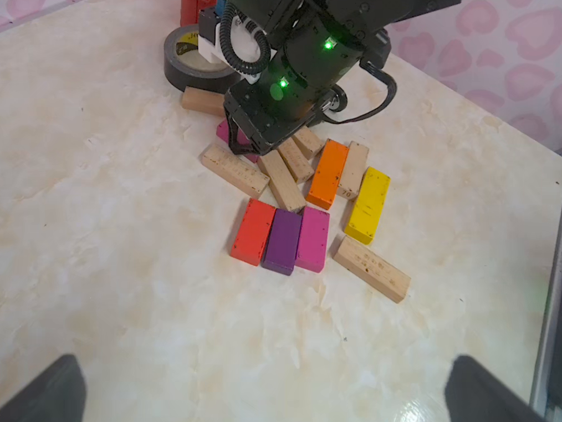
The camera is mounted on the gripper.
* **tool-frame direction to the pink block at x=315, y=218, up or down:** down
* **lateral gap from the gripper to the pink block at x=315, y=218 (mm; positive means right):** 52
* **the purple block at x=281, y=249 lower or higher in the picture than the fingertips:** higher
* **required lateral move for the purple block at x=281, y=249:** right
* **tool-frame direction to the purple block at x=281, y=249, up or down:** down
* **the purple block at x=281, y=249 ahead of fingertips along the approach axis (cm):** 22.8
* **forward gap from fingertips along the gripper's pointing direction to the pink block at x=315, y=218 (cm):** 26.1
